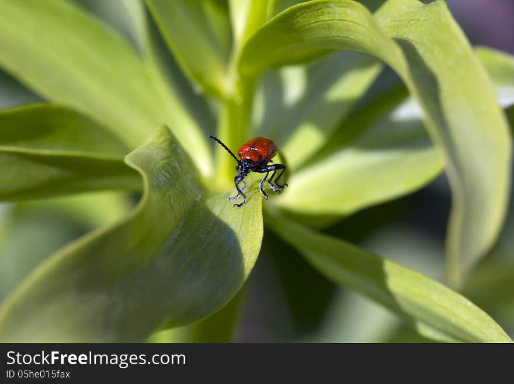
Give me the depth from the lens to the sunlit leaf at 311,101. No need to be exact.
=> Around 4 inches.
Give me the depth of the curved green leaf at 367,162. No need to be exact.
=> Around 4 inches.
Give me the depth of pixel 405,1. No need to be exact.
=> Around 3 inches.
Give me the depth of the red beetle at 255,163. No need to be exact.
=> Around 4 inches.
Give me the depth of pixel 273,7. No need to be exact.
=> Around 4 inches.
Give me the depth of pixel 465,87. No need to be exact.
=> Around 3 inches.
